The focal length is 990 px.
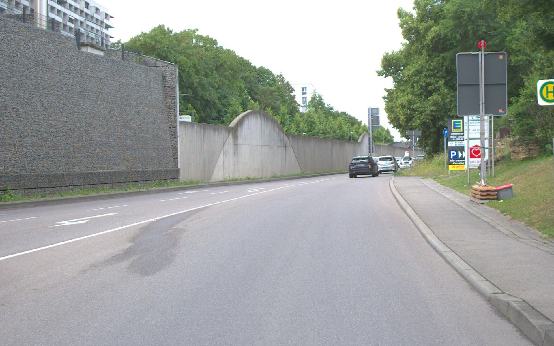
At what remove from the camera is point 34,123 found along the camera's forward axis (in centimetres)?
3429

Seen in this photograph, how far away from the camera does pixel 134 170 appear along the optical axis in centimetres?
4264

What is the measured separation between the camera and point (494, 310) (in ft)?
31.3

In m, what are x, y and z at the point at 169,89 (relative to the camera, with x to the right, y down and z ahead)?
(-5.23, -3.95, 49.07)

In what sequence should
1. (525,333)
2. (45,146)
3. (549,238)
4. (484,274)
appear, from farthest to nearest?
(45,146) → (549,238) → (484,274) → (525,333)

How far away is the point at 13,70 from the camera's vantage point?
3328 centimetres

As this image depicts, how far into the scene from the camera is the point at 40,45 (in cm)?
3578

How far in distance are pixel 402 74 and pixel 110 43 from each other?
3146 centimetres

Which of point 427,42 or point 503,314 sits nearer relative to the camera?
point 503,314

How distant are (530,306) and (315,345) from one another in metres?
2.27

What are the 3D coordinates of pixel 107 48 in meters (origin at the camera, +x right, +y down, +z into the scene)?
(-7.45, -5.34, 43.96)

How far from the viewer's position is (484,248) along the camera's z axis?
14524mm

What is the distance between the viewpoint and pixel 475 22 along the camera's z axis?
6561 cm

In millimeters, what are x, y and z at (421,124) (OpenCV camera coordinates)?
(10093, -3078, 67944)

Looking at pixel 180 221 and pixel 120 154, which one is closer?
pixel 180 221

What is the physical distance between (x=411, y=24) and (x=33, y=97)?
1615 inches

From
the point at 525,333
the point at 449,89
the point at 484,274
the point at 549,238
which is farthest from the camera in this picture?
the point at 449,89

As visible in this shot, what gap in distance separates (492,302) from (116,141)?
32.6 meters

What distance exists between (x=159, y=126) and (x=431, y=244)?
32016 mm

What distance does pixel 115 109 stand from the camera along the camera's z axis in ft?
137

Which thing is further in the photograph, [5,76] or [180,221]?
[5,76]

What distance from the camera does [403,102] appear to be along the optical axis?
2756 inches

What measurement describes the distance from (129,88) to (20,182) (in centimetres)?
1248
